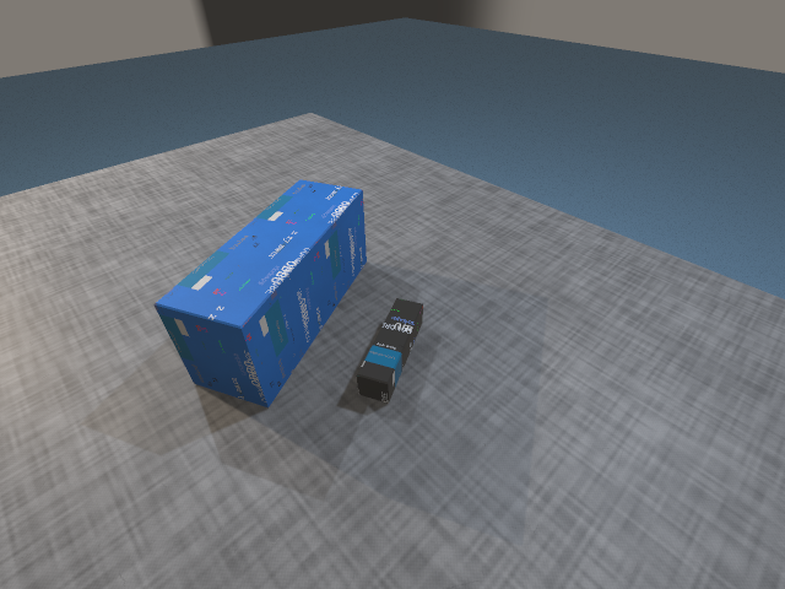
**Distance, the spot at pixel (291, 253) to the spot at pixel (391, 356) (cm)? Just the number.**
8.1

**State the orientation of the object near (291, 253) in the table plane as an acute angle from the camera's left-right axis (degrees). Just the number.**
71

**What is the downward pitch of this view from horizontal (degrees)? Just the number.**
41

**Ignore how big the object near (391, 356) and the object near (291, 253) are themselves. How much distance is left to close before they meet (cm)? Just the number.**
4.3

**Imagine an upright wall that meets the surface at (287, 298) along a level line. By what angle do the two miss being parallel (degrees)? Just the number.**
0

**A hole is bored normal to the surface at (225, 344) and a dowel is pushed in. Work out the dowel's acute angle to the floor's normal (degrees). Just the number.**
90

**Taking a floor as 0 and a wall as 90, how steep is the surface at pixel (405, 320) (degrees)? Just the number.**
0

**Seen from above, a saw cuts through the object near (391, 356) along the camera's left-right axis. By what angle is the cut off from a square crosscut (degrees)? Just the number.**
19

